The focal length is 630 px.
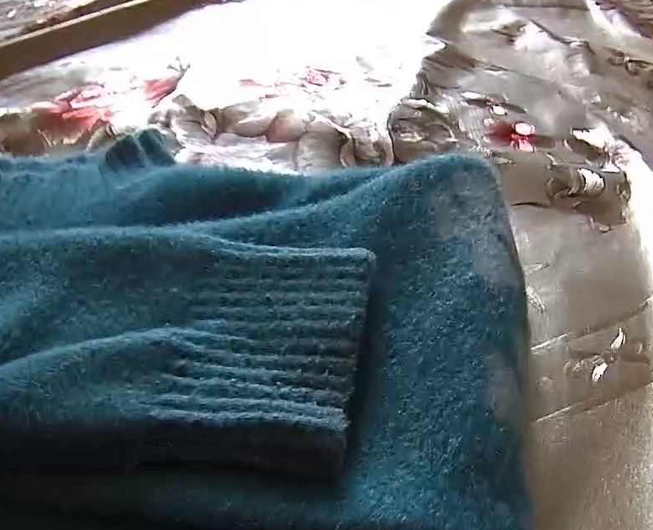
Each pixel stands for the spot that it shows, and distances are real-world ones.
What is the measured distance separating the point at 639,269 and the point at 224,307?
0.609 feet

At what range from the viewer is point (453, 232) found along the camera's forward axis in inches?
8.95

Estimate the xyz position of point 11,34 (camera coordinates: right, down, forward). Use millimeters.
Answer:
(-329, -275, 603)

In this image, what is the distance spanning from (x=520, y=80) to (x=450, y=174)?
22.2 cm

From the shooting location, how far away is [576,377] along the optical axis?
0.220 meters

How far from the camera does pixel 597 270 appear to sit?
264mm

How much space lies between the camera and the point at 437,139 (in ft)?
1.124

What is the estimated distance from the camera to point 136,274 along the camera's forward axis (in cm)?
22.1

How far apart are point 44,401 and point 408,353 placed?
11.3 centimetres

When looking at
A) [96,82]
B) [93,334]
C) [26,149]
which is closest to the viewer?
[93,334]

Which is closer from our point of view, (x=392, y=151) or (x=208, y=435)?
(x=208, y=435)

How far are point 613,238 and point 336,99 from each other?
0.611 feet

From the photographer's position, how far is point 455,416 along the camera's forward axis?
17.4cm

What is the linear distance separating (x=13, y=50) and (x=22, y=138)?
18.7 centimetres

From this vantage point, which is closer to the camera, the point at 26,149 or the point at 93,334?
the point at 93,334

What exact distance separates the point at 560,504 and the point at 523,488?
0.032 metres

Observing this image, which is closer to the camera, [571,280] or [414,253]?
[414,253]

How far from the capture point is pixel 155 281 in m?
0.219

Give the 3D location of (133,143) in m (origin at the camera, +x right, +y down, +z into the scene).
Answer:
(-0.100, -0.068, 0.323)

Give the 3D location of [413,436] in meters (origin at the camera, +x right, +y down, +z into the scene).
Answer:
(0.025, 0.047, 0.172)

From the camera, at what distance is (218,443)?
0.168 metres

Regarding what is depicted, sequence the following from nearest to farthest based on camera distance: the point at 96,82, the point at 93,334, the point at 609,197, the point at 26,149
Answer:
the point at 93,334
the point at 609,197
the point at 26,149
the point at 96,82

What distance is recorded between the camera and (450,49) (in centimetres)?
46.4
